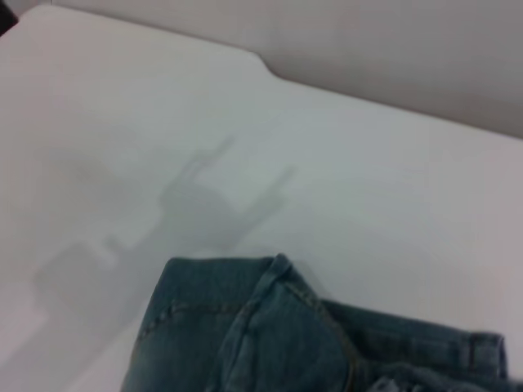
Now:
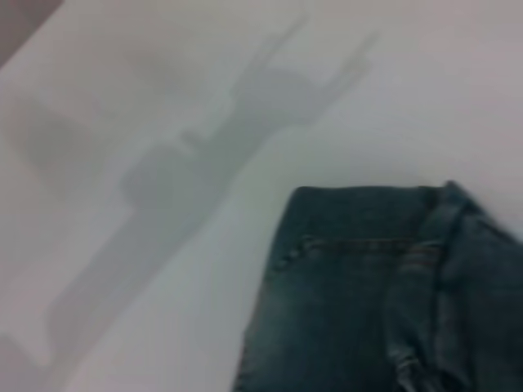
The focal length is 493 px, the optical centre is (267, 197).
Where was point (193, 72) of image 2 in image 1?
[87, 152]
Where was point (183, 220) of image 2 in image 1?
[72, 288]
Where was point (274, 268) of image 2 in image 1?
[146, 329]
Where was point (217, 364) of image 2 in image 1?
out of view
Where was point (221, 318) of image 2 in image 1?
[102, 373]
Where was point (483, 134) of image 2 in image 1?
[311, 217]
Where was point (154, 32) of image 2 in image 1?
[53, 112]
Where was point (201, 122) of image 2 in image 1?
[92, 198]
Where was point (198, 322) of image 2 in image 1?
[82, 378]
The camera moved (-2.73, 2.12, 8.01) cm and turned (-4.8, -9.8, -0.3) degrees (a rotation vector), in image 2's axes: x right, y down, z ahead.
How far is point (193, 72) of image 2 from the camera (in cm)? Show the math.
In image 1: (87, 152)
Lens distortion: small
Corrected for the turn = (87, 152) rotated by (4.8, 9.8, 0.3) degrees = (177, 112)
Disparity in y = 112 - 72 = 40 px
Pixels from centre = 112 - 197 = -85 px
Depth = (focal length × move down - pixels from centre × move ahead) / disparity = (493 × 2.12 - (-85) × 8.01) / 40 = (1045.16 - (-680.85)) / 40 = 1726.01 / 40 = 43.2 cm
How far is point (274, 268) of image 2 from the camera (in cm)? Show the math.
In image 1: (146, 329)
Lens distortion: small
Corrected for the turn = (146, 329) rotated by (4.8, 9.8, 0.3) degrees = (233, 282)
Disparity in x = 233 - 274 = -41 px
Pixels from centre = 233 - 267 = -34 px
Depth = (focal length × move right - pixels from centre × move ahead) / disparity = (493 × (-2.73) - (-34) × 8.01) / (-41) = (-1345.89 - (-272.34)) / (-41) = -1073.55 / (-41) = 26.2 cm
